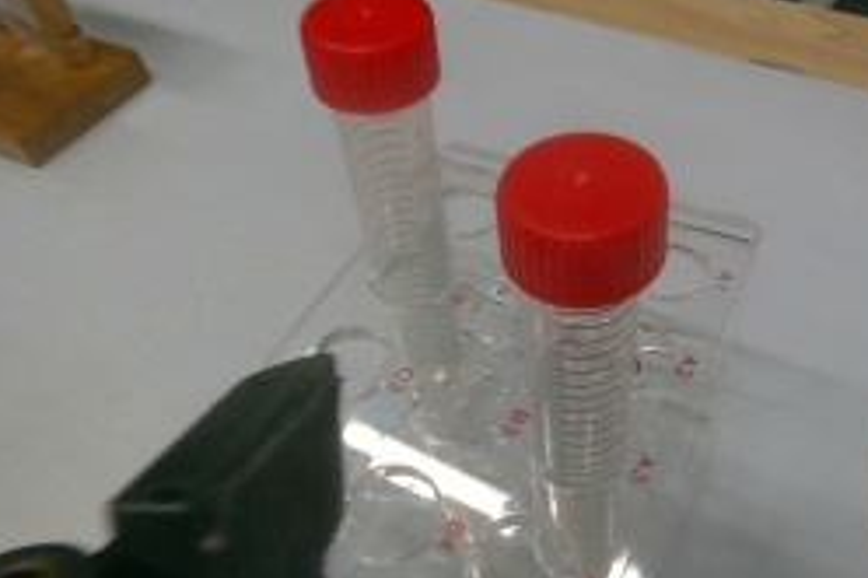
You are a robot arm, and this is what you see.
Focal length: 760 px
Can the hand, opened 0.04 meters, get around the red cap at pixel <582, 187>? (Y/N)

Y

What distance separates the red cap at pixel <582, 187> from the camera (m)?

~0.088 meters

